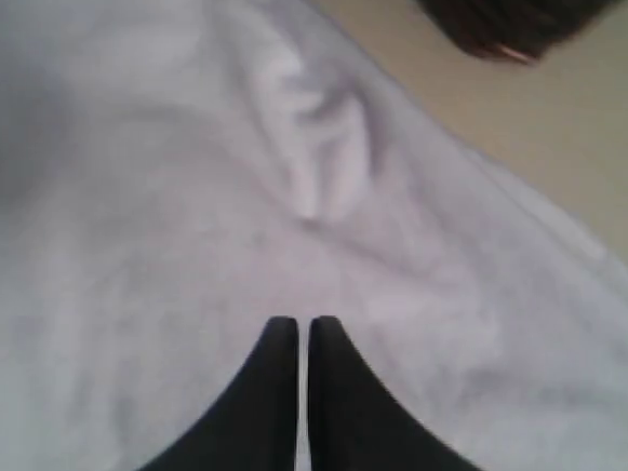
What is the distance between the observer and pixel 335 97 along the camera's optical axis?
217 millimetres

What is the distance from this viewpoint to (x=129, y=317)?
0.19 meters

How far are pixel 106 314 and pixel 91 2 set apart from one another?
0.12 metres

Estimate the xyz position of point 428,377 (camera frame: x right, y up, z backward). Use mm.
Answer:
(42, -52, -202)

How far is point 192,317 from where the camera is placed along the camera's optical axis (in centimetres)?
18.9

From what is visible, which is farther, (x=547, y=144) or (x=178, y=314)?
(x=547, y=144)

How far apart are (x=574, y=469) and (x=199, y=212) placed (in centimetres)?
17.0

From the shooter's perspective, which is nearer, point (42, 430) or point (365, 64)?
point (42, 430)

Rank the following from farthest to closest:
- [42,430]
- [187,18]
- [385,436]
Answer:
[187,18], [42,430], [385,436]

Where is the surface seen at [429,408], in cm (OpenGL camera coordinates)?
(4.2, -6.3, -20.0)

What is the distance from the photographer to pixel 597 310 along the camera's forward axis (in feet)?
0.73

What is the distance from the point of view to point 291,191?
205mm

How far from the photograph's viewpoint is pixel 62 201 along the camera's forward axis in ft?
0.62

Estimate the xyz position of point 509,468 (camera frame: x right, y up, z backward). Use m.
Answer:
(0.071, -0.084, -0.202)

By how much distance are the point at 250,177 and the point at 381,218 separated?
0.05 meters

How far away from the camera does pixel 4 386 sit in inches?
6.88

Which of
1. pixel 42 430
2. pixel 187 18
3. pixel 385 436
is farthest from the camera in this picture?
pixel 187 18

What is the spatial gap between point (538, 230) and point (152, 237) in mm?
156

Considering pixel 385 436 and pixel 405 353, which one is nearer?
pixel 385 436

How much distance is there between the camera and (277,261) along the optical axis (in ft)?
0.65

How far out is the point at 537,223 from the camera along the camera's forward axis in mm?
226

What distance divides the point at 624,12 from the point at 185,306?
9.91 inches
